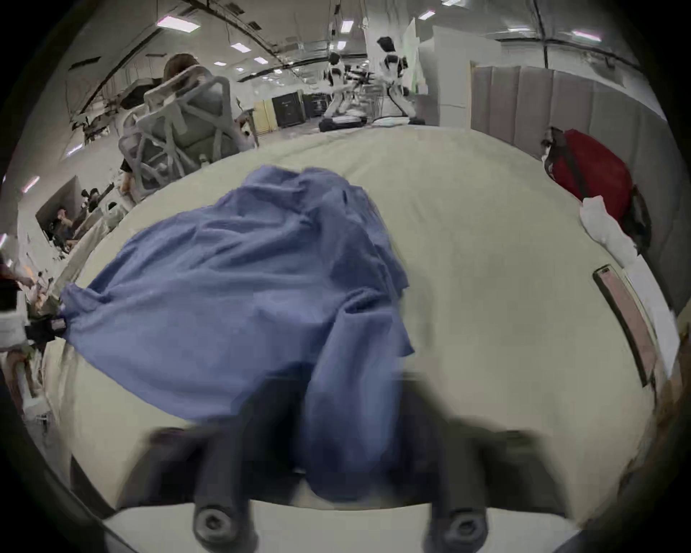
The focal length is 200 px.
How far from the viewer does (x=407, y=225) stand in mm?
205

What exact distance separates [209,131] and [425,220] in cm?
114.7

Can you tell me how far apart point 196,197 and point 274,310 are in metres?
0.440

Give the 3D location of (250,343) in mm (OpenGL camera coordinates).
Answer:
(-93, -65, -180)

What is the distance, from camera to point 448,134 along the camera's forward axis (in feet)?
1.903

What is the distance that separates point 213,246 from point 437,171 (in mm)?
386

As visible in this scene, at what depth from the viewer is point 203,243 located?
11.11 inches

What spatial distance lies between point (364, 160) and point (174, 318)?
16.69 inches

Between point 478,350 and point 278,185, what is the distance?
0.930 ft

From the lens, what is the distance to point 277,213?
0.240m

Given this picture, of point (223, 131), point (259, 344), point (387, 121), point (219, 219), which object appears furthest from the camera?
point (387, 121)

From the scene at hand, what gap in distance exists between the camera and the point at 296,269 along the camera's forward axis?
0.229 m

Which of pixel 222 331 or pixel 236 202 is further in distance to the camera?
pixel 236 202

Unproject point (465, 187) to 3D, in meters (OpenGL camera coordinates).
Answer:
(0.185, 0.138, -0.262)

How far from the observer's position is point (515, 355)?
0.104 metres

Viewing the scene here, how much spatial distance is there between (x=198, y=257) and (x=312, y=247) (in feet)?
0.595

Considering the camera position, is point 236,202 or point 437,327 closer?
point 437,327

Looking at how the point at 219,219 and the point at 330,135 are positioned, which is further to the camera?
the point at 330,135

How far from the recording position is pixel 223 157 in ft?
2.848

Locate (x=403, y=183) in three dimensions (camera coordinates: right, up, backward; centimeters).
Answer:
(8.7, 14.0, -27.8)

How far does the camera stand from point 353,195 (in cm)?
26.5

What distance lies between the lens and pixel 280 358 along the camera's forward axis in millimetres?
167

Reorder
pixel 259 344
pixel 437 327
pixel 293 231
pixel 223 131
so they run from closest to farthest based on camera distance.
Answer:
pixel 437 327, pixel 259 344, pixel 293 231, pixel 223 131
